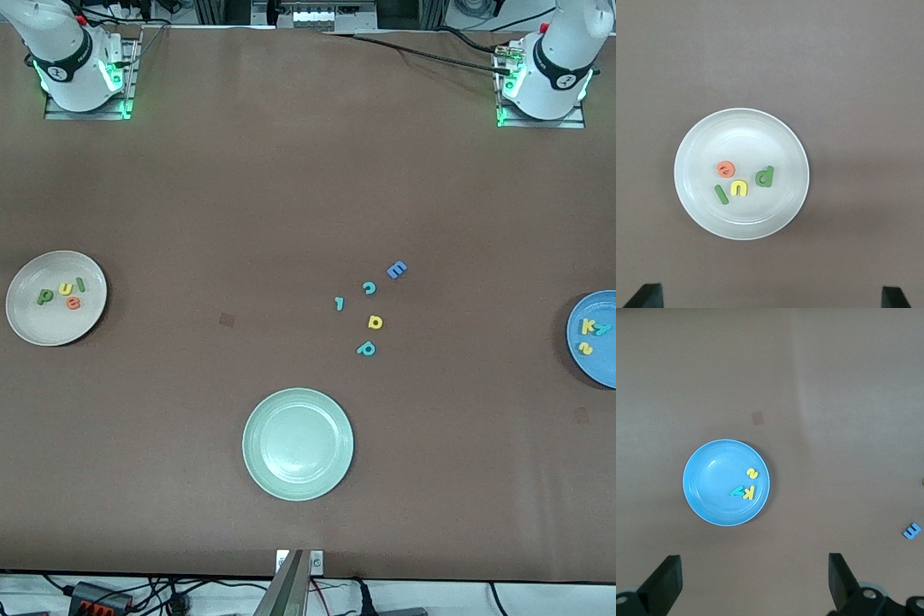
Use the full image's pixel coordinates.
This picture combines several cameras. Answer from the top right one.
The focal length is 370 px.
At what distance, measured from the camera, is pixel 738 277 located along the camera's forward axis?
59.9cm

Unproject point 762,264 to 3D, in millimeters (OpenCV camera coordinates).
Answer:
(-11, 177, 592)

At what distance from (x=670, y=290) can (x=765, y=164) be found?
0.26 m

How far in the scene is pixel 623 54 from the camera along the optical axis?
55.9 cm

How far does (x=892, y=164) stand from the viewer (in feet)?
1.81

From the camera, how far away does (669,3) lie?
1.783 ft

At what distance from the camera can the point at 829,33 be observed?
20.93 inches

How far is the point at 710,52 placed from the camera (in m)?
0.55

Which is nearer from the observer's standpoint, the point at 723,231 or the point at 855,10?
the point at 855,10

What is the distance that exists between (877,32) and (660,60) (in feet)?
1.05

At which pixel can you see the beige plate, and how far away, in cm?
(779, 143), 55.5 cm

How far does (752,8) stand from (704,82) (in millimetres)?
128

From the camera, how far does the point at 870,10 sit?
20.56 inches

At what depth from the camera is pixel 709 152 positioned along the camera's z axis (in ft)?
1.85

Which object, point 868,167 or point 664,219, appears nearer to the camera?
point 868,167

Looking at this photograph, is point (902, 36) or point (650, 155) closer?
point (902, 36)

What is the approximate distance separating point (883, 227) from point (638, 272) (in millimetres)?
399

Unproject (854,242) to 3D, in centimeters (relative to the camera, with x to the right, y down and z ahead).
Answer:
(13.4, 14.0, 57.5)
